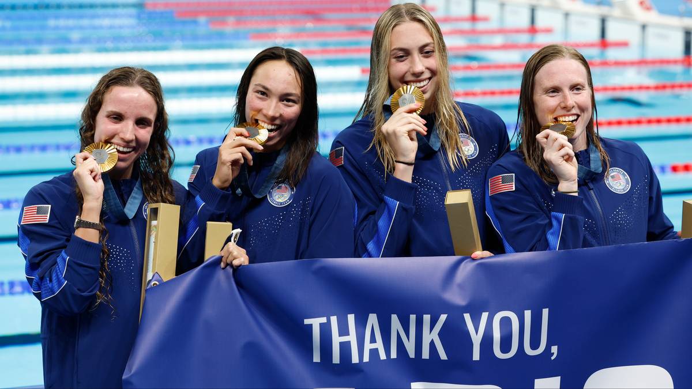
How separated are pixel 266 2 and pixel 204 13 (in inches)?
97.1

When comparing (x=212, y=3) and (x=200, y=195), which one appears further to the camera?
(x=212, y=3)

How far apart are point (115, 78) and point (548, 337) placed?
1.41 m

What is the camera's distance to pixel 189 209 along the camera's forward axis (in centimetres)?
452

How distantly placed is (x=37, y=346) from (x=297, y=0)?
81.5 ft

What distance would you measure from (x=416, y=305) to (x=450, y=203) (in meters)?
0.33

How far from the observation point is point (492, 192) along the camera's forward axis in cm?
467

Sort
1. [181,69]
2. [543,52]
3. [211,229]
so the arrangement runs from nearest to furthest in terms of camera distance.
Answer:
[211,229]
[543,52]
[181,69]

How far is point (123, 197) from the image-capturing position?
436cm

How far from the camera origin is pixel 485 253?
4.11 metres

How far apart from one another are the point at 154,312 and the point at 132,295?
345 millimetres

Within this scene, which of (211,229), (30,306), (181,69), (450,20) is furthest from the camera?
(450,20)

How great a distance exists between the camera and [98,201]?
4.00 m

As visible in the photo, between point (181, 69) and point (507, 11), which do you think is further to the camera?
point (507, 11)

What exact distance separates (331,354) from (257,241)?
553 mm

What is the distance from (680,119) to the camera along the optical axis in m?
15.4

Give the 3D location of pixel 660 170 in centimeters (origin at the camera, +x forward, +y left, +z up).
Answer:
(1287, -254, 19)

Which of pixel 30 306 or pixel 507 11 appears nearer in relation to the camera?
pixel 30 306

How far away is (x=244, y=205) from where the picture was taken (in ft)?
14.9

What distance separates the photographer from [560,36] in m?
25.3

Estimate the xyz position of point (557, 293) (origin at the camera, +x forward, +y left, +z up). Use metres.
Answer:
(4.10, -0.55, -0.25)

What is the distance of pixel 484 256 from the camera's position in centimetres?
409

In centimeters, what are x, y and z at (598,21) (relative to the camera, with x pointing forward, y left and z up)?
(2411, -383, 263)
